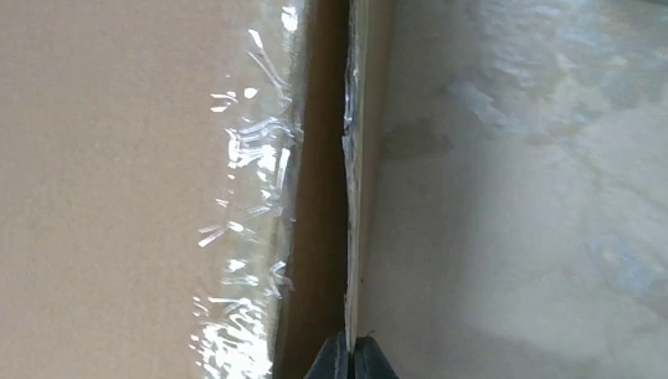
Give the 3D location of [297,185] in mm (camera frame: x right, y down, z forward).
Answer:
(-9, -1, 142)

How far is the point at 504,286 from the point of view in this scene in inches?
6.68

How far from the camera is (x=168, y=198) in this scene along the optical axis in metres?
0.156

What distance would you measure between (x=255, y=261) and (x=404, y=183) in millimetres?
65

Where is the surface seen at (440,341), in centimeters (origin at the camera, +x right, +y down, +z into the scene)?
(3.6, 5.1, 17.6)

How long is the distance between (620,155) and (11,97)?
190 mm

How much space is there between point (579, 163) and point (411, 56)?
0.066 metres

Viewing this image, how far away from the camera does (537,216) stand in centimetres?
16.8

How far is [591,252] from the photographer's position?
160 millimetres

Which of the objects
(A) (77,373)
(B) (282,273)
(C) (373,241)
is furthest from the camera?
(C) (373,241)

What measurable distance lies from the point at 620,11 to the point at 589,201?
5.8 cm

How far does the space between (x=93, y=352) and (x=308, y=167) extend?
0.087m

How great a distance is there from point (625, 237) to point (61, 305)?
0.173 meters

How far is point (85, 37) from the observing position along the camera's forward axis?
169 mm

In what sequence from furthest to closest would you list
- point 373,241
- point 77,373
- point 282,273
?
point 373,241, point 77,373, point 282,273

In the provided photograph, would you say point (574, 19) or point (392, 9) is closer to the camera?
point (574, 19)

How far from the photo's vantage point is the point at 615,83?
162 millimetres

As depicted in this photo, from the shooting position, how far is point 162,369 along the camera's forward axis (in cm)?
15.2

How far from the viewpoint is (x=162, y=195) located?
0.157 m

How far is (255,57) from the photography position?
0.490 ft

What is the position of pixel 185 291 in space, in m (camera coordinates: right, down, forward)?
(-0.042, 0.029, 0.152)
